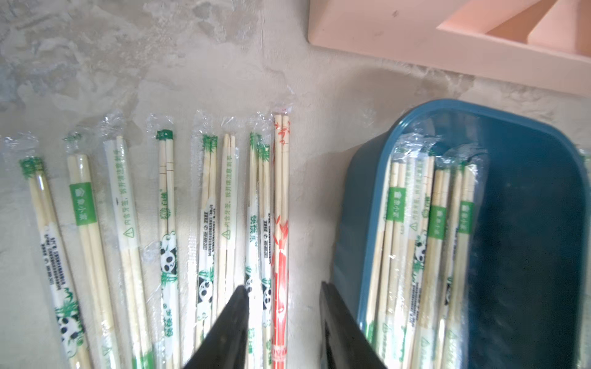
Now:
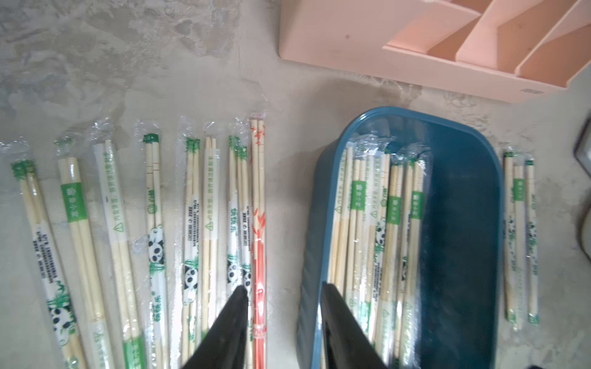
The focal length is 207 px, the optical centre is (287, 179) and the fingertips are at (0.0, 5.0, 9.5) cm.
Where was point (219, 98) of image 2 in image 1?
[239, 91]
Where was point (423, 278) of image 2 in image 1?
[471, 303]
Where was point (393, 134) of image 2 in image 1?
[438, 133]
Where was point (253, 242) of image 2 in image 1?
[274, 253]
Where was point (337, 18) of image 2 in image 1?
out of view
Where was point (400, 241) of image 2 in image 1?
[444, 259]
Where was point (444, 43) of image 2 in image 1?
[511, 22]
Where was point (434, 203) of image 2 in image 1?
[487, 215]
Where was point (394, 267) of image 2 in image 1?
[436, 289]
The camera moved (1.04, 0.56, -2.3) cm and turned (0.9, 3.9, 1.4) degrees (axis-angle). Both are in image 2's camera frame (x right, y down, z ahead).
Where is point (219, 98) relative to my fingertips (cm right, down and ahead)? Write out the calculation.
Match in image 1: (239, 91)
Lens distortion: small
Corrected for the turn = (239, 91) rotated by (-0.9, -3.9, -1.4) degrees = (222, 95)
Shift in x = 222 - 219 = 3 px, too small to triangulate
Estimated depth ≈ 18.6 cm
Right of the camera ≈ -6.2 cm
Down from the camera ≈ -6.8 cm
From the fingertips = (right, down, depth) - fingertips = (-6.2, -6.8, 18.6) - (0.0, 5.0, 9.5) = (-6.2, -11.8, 9.1) cm
Between the fingers? no
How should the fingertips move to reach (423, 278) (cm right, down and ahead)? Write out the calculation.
Match in image 1: (471, 303)
Lens distortion: small
Corrected for the turn = (471, 303) rotated by (-0.9, -3.9, -1.4) degrees = (451, 296)
Shift in x = 451 - 423 = 28 px
Pixels from centre = 451 - 287 = 164 px
Depth = (focal length * move right - pixels from centre * move ahead) / shift = (207 * 1.04 - 164 * (-2.3)) / 28 = (215.28 - (-377.2)) / 28 = 592.48 / 28 = 21.2 cm
Right of the camera ≈ 14.0 cm
Down from the camera ≈ 9.5 cm
From the fingertips = (right, down, depth) - fingertips = (14.0, 9.5, 21.2) - (0.0, 5.0, 9.5) = (14.0, 4.5, 11.7) cm
Between the fingers? no
